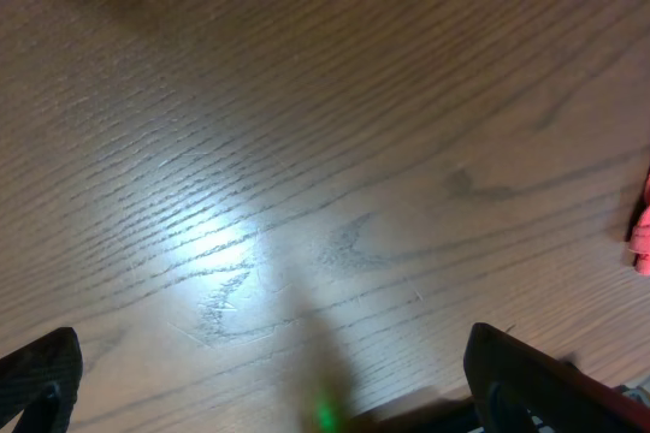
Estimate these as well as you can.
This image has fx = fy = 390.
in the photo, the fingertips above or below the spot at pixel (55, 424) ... above
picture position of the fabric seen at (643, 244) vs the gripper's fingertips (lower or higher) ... higher
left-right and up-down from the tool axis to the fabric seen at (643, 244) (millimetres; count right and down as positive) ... 235, 48
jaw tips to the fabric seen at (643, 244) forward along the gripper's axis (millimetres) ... 145
